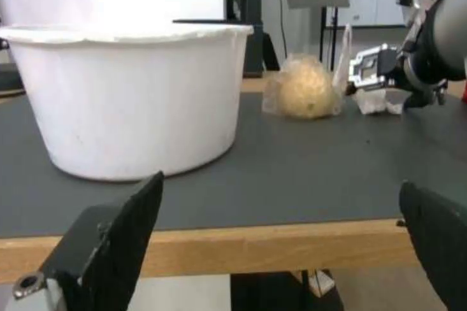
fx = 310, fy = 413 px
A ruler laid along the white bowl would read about 17 centimeters.
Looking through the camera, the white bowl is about 22 centimeters away.
